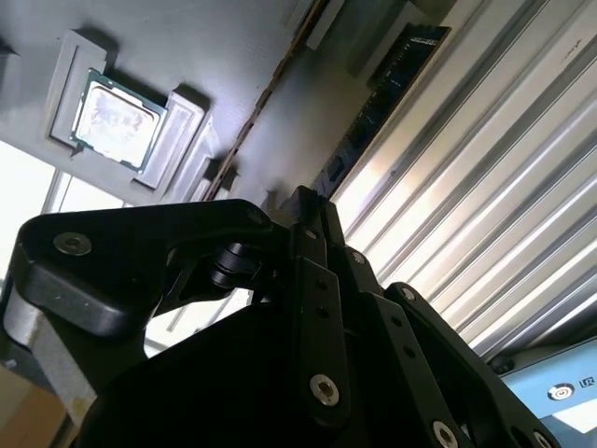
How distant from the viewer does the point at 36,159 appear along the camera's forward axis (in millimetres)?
200

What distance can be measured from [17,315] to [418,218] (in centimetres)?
20.1

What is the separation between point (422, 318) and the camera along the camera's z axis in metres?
0.102

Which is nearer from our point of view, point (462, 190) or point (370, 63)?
point (370, 63)

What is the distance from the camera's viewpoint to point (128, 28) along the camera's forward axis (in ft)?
0.535

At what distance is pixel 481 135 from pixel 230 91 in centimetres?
13.5

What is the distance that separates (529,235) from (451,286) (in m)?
0.057

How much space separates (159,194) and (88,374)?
0.146 m

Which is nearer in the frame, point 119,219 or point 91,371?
point 91,371

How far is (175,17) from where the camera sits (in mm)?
161

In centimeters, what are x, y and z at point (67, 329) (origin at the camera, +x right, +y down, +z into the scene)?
(-4.2, 1.9, 6.6)

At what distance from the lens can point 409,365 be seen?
0.075 meters

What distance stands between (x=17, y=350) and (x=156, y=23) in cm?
14.5

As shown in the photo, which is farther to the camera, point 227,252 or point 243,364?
point 227,252

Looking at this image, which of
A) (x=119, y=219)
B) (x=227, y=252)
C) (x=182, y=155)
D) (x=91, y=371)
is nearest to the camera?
(x=91, y=371)

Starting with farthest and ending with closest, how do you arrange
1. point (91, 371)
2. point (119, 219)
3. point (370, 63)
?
point (370, 63)
point (119, 219)
point (91, 371)

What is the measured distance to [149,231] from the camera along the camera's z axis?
84 millimetres

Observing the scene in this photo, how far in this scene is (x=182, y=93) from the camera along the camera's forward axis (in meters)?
0.173

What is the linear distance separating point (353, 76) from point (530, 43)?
88mm

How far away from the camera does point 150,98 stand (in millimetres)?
177

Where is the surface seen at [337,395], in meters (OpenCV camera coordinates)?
(0.007, 0.029, 0.062)

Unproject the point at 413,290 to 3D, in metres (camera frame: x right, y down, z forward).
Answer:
(0.037, 0.021, 0.117)

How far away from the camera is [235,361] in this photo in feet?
0.234
